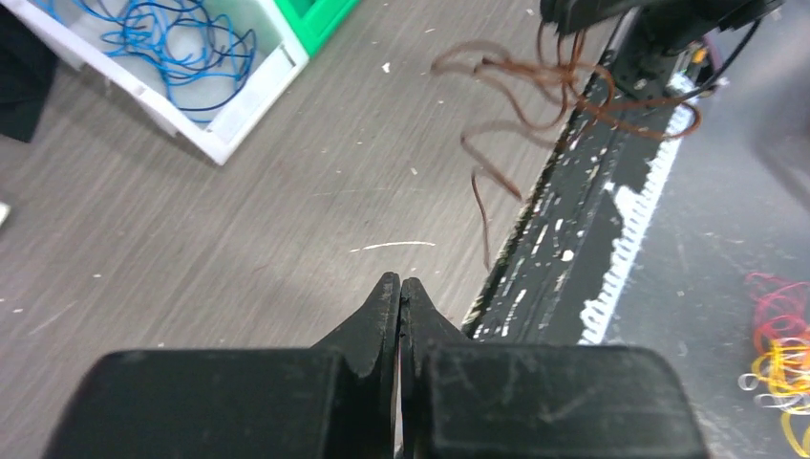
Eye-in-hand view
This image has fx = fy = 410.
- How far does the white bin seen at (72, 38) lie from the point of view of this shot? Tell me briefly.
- About 268 mm.
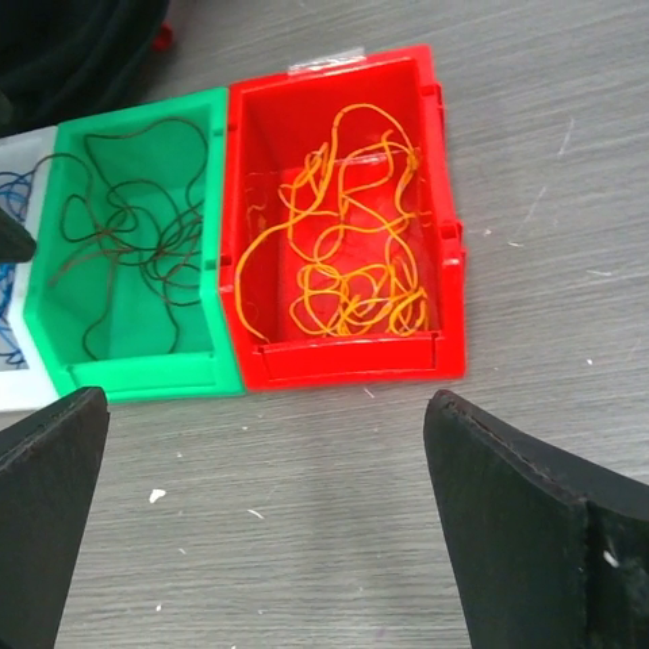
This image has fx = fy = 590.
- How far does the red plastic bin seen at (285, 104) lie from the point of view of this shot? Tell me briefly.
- About 355 mm.
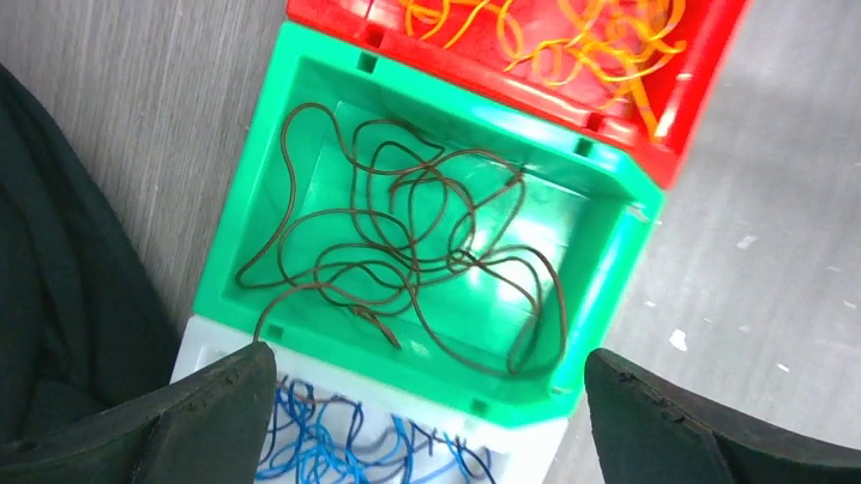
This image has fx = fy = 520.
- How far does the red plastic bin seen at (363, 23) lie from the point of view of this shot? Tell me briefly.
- About 191 mm.
